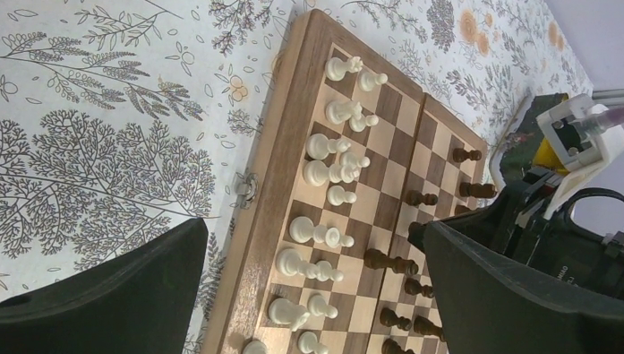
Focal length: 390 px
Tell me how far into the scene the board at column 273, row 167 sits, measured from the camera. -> approx. 27.0cm
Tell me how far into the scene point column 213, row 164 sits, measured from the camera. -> approx. 26.7cm
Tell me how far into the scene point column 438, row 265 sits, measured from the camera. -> approx. 13.0cm
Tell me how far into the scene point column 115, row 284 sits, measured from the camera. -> approx. 8.5cm
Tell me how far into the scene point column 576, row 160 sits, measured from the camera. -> approx. 22.7cm
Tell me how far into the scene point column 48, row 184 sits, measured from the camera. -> approx. 20.8cm
